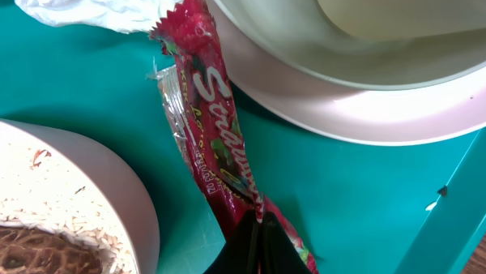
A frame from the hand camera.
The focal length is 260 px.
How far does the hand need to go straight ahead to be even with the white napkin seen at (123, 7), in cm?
2.4 centimetres

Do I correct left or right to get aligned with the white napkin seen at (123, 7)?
left

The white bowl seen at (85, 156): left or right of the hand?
left

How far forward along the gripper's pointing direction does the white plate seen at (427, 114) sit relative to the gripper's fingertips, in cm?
3.2 centimetres

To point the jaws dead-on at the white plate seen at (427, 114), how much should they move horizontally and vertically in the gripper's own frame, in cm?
7.2 centimetres right and 2.9 centimetres up

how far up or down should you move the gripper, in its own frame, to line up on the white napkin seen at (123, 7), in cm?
7.1 centimetres up

